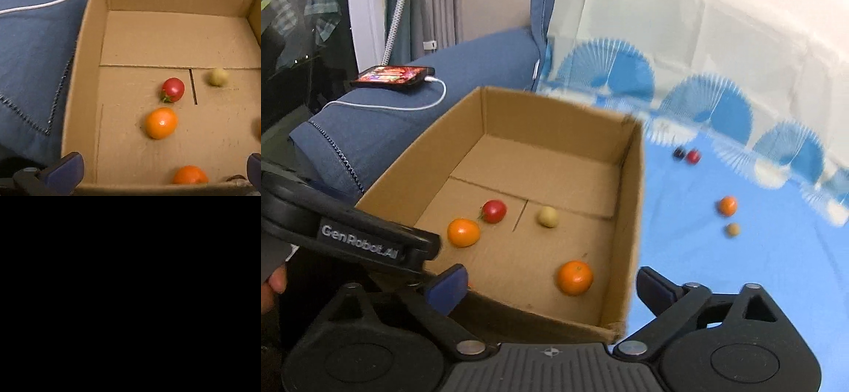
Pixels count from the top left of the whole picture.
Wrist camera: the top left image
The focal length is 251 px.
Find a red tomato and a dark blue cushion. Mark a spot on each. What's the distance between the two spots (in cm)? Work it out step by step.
Red tomato: pixel (173, 89), depth ≈ 32.7 cm
Dark blue cushion: pixel (5, 51), depth ≈ 22.0 cm
Difference across the image ≈ 18.1 cm
Depth difference = 32.7 - 22.0 = 10.7 cm
Distance = √(difference across the image² + depth difference²) = √(18.1² + 10.7²) = 21.0 cm
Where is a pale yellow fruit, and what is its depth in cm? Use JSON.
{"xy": [218, 77], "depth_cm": 35.7}
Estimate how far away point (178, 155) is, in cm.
29.7
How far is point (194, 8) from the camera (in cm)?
43.9
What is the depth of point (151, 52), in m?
0.39
